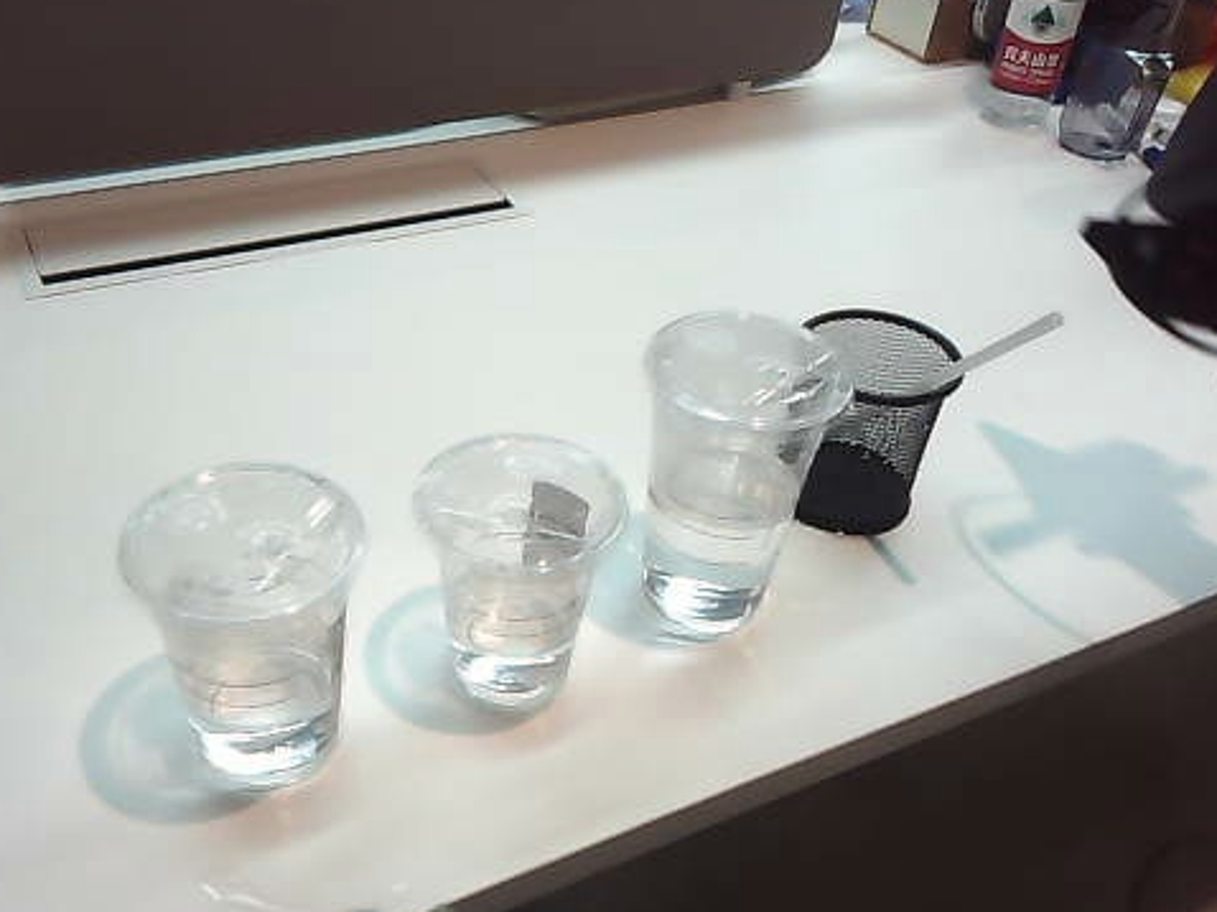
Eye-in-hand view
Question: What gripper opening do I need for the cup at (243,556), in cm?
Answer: Around 8 centimetres

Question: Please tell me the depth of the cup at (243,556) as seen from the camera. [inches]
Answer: Around 18 inches

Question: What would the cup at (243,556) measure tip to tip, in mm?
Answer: Around 137 millimetres

